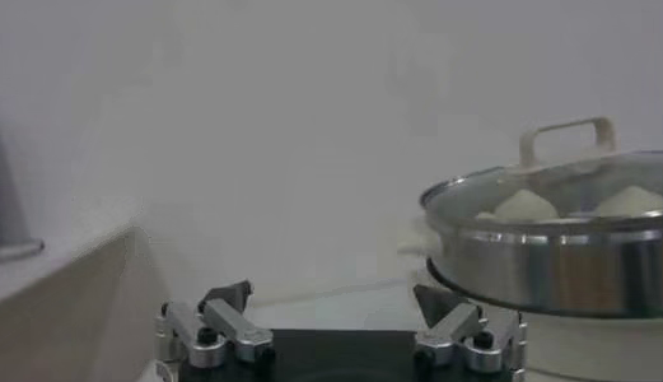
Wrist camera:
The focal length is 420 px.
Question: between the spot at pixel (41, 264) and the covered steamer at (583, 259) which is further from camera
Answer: The spot at pixel (41, 264)

